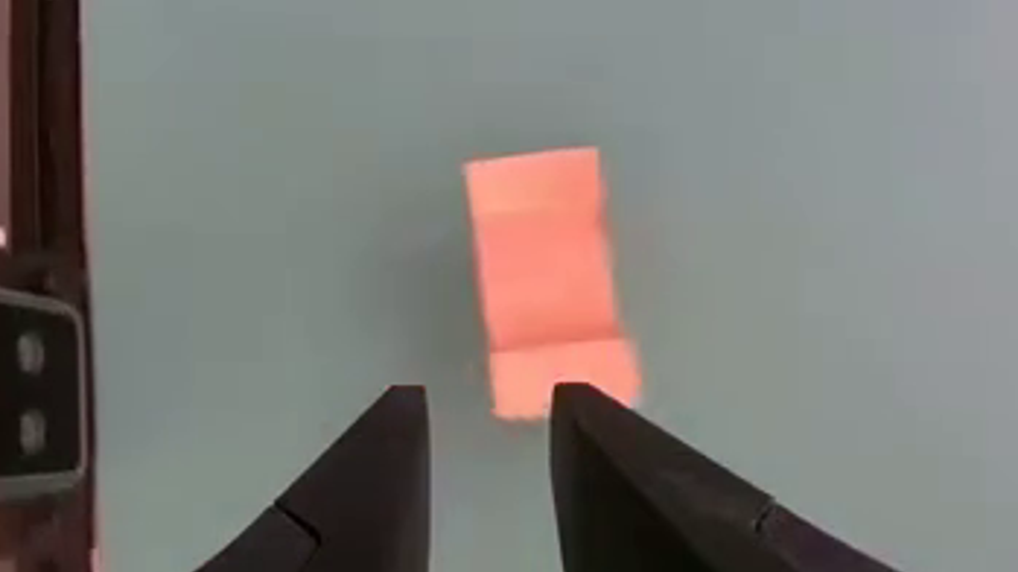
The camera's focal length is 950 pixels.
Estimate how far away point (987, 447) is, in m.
0.224
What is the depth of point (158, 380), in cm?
24.5
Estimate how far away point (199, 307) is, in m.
0.247
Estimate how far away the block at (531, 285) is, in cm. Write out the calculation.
Actual span ≈ 3.1 cm
Edges: (479, 292), (612, 275)
Span in the image = √((612 - 479)² + (292 - 275)²) = 134 px
Distance from the camera = focal length · actual span / span in the image = 950 · 3.1 / 134 = 22.0 cm
